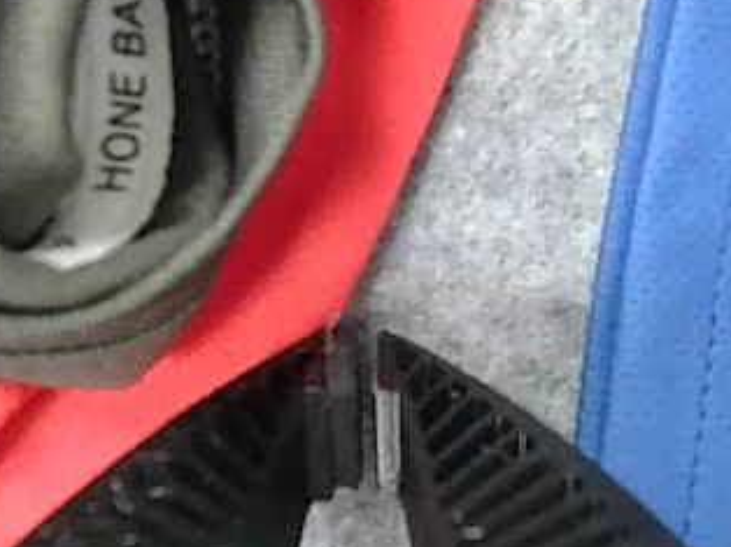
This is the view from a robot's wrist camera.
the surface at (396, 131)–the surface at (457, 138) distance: 8 mm
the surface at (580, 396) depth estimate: 123 mm
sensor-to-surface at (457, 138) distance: 121 mm
